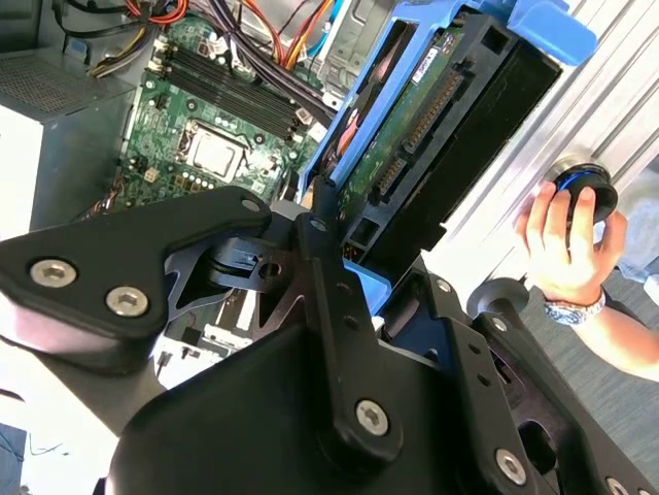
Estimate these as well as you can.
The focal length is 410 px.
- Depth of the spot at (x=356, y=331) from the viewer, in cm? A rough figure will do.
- 8cm, roughly.
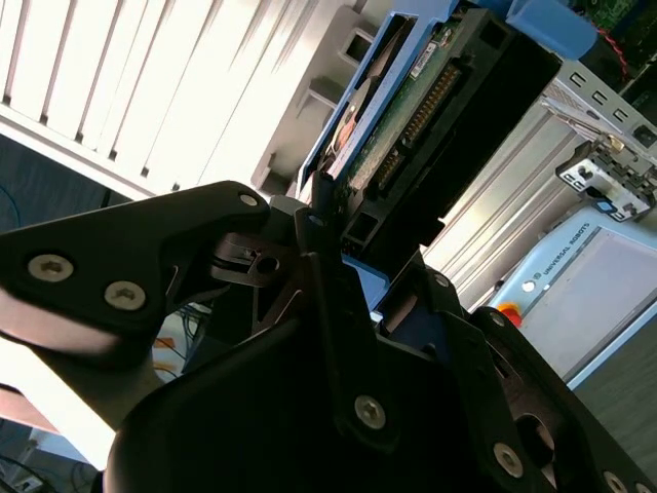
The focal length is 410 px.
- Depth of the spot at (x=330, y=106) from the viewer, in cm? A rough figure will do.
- 40cm, roughly.
